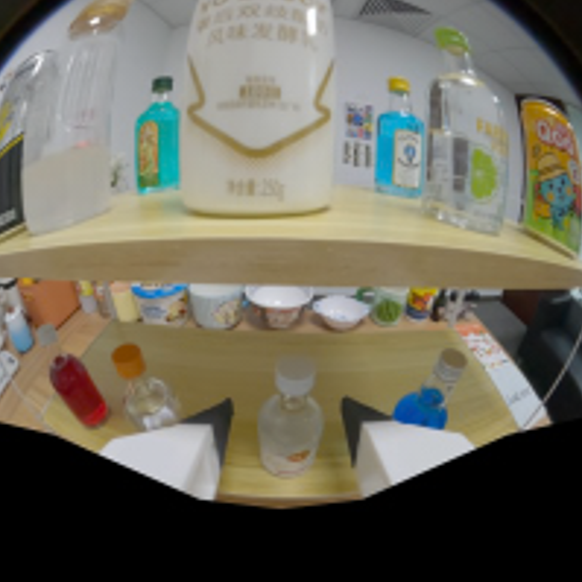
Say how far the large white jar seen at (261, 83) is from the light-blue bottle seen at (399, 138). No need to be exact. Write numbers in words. Thirteen centimetres
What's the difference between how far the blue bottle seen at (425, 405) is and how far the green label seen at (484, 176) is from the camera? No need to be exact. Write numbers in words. Seven centimetres
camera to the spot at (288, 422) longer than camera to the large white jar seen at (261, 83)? Yes
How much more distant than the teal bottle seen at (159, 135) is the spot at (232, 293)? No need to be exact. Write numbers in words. Thirty-seven centimetres
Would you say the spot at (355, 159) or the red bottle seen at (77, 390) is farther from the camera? The spot at (355, 159)
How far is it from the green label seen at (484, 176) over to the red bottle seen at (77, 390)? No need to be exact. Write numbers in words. Twenty-six centimetres
